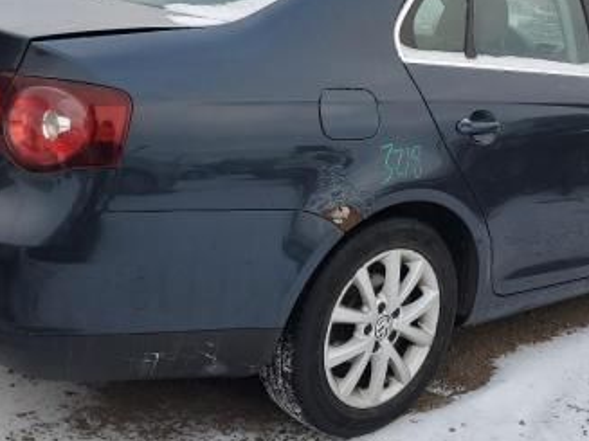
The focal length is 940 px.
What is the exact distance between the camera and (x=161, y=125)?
2.26m

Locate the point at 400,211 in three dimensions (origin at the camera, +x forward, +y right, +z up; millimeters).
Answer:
(2775, 313, 27)

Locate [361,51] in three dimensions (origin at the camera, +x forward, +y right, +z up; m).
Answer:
(2.62, 0.19, 0.47)

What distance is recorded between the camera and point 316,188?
97.9 inches

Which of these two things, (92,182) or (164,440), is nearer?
(92,182)

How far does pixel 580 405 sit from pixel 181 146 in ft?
5.68

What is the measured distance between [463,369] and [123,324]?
150cm

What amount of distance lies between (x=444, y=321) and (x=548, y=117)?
0.76 m

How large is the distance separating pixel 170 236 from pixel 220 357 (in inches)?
15.6

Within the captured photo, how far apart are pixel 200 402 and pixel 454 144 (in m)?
1.13

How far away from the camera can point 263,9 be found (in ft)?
8.28

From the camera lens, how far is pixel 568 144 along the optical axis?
318 centimetres

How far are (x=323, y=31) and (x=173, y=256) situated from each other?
29.4 inches

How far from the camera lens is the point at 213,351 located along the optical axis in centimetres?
250

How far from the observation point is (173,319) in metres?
2.40

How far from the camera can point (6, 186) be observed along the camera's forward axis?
2284 mm

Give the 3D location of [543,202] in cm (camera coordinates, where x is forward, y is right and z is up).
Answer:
(315, 84, 6)

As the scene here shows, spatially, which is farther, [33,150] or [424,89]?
[424,89]

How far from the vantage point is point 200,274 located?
2.38m

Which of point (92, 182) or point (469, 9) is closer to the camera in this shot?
point (92, 182)

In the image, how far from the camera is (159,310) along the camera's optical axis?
2368 mm
